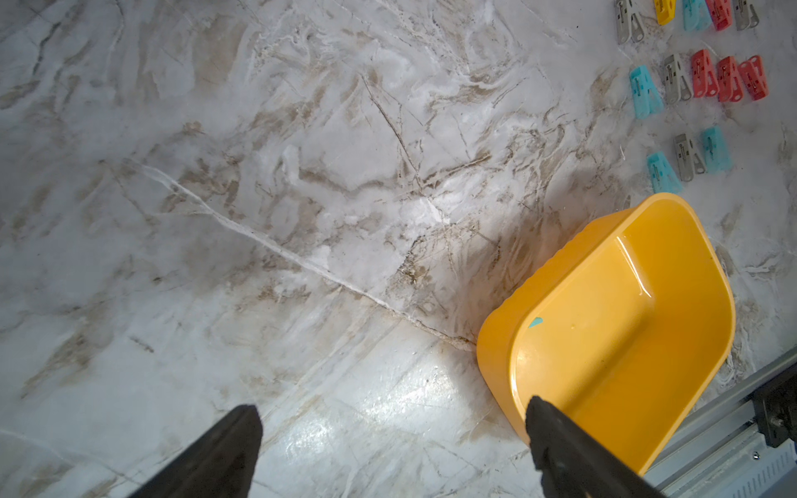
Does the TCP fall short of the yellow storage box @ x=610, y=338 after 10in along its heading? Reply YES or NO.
NO

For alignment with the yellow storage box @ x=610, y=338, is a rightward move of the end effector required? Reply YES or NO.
YES

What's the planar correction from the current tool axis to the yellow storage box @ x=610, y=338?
right: 9.3in, down: 4.8in

